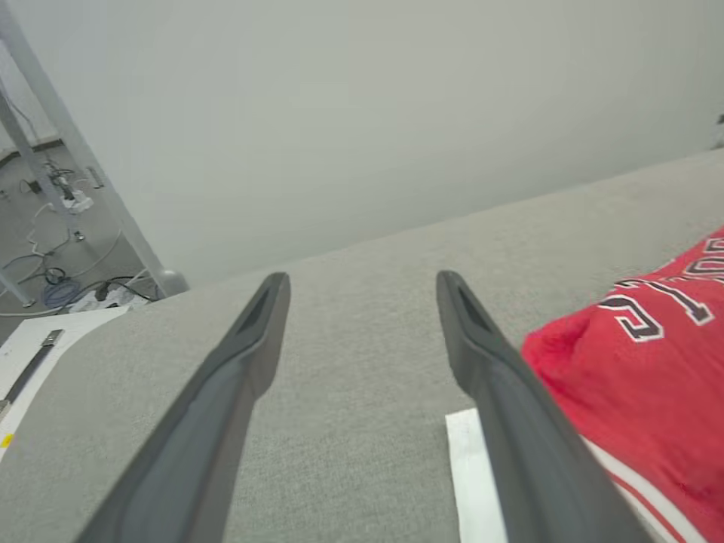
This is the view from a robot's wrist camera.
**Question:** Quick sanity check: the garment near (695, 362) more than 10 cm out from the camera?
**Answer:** yes

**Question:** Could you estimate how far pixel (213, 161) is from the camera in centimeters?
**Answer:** 56.6

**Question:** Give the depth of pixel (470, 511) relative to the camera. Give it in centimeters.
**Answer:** 21.6

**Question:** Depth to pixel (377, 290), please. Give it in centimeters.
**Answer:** 36.8

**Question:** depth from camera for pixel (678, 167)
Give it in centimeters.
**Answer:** 47.8

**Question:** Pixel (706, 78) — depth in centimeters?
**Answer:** 66.5

